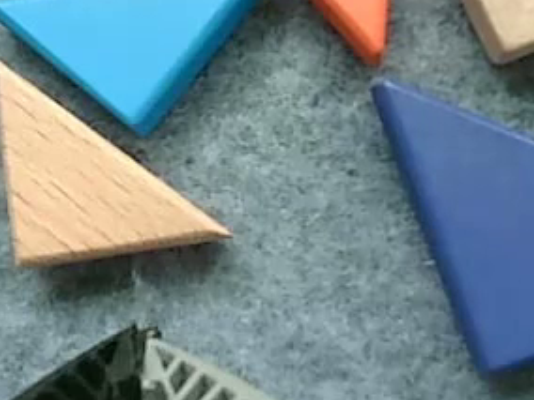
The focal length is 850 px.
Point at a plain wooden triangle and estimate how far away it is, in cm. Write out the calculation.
Pixel: (79, 181)
Endpoints: (24, 264), (113, 145)
Size in the image = √((113 − 24)² + (264 − 145)²) = 149 px
Physical size ≈ 2.3 cm
Distance from the camera = focal length × physical size ÷ size in the image = 850 × 2.3 ÷ 149 = 13.1 cm
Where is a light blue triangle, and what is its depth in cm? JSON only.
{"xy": [134, 32], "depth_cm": 13.4}
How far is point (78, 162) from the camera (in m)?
0.134
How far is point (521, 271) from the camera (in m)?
0.122
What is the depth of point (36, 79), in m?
0.146
